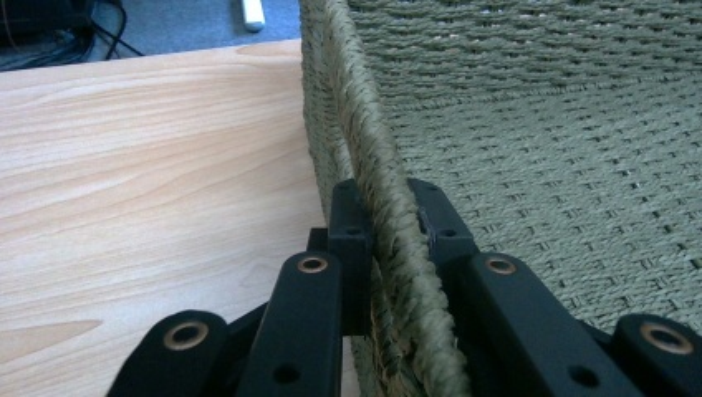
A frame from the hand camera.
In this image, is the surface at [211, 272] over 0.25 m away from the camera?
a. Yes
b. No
b

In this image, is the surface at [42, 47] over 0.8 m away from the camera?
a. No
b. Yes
b

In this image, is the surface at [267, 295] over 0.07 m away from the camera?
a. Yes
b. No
a

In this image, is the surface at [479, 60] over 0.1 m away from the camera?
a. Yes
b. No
a

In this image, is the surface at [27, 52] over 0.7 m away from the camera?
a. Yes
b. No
a

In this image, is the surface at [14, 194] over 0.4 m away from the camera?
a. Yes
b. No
b

